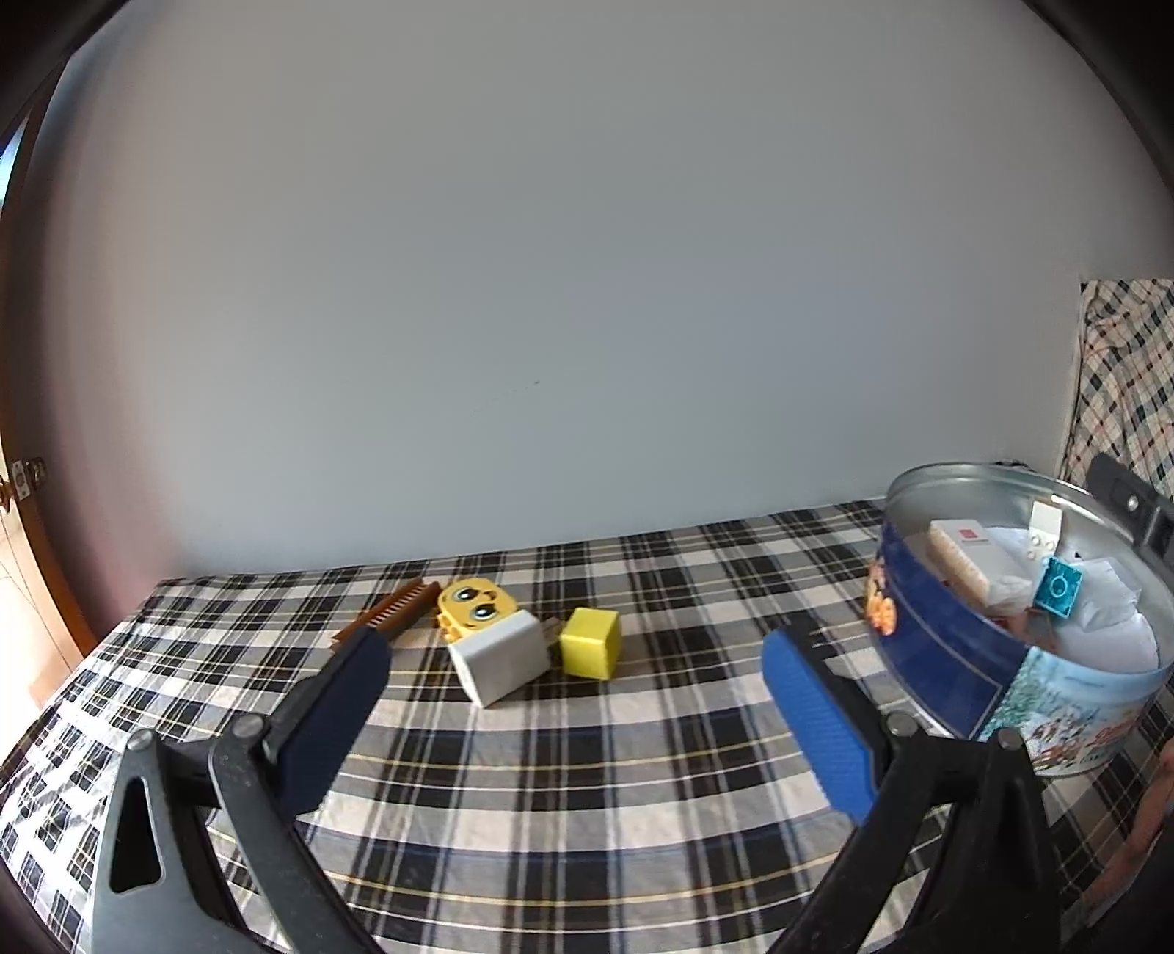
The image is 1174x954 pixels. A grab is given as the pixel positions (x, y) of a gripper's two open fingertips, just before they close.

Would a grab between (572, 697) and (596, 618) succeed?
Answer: Yes

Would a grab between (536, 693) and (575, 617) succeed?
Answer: No

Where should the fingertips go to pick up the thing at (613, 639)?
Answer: [[550, 634], [655, 660]]

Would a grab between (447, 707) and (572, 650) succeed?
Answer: Yes

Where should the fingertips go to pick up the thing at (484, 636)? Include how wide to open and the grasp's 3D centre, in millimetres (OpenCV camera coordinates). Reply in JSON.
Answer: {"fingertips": [[456, 718], [550, 633]], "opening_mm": 80, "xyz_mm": [-37, 93, 230]}

